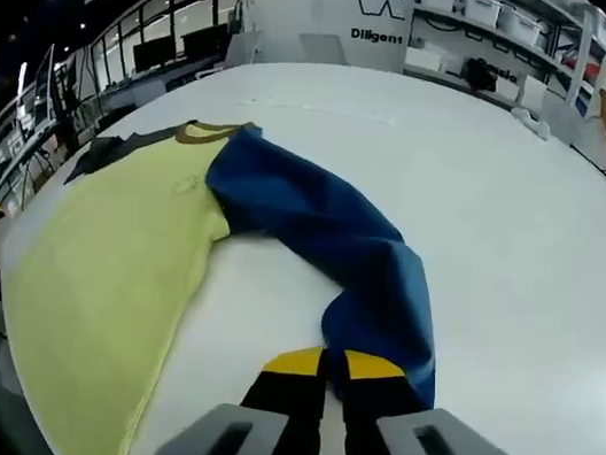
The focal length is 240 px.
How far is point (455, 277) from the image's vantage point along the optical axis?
0.147m

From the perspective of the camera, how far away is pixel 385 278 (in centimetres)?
11.7

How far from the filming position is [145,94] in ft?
5.439

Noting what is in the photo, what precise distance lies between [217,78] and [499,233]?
2.991 ft

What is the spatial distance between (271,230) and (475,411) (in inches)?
7.27

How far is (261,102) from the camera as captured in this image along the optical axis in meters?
0.424

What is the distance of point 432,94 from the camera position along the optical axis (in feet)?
1.783

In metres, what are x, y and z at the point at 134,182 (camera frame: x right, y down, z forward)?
(-0.215, -0.060, 0.250)

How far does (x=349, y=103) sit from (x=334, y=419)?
1.518ft

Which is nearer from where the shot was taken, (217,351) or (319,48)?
(217,351)

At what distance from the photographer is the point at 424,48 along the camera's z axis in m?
1.398

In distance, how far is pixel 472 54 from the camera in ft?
4.769

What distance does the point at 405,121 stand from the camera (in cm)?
35.6

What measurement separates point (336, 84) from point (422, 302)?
0.587 meters

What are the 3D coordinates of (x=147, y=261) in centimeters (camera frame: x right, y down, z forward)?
(-12.7, 2.5, 16.7)

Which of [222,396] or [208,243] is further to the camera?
[208,243]

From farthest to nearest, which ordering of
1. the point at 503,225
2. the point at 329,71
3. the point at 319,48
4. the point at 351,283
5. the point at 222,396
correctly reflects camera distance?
1. the point at 319,48
2. the point at 329,71
3. the point at 503,225
4. the point at 351,283
5. the point at 222,396

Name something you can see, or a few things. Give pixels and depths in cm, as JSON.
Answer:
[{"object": "blue sleeve", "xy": [326, 239], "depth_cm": 15.9}]
